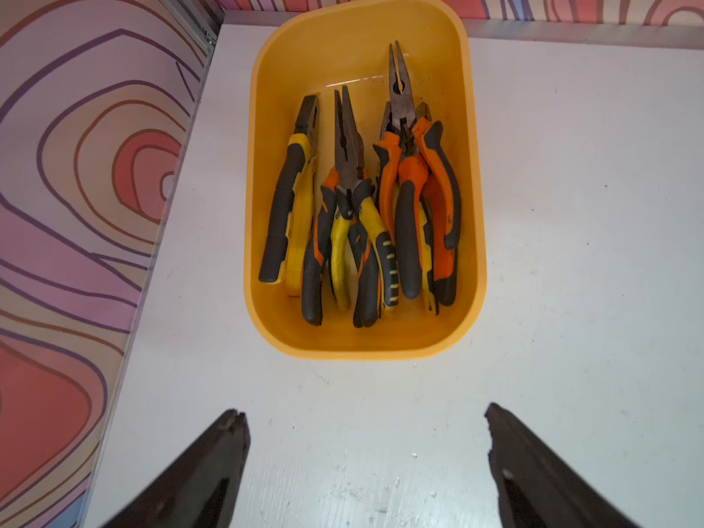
How far off is the point at column 415, row 336 from whoever took this picture?
[A] 0.911 m
[B] 0.207 m
[C] 0.434 m
B

How far off is the point at column 34, row 210 from whoever took this picture?
[A] 0.415 m
[B] 0.262 m
B

How far off is the point at column 69, row 218 from whoever took this picture?
[A] 0.287 m
[B] 0.179 m
A

How far off is the point at column 143, row 64 from whoever took this picture?
[A] 0.566 m
[B] 1.773 m
[C] 0.320 m
[D] 1.001 m
C

How far off is the point at column 177, row 237 from whoever took this picture?
[A] 0.311 m
[B] 0.592 m
A

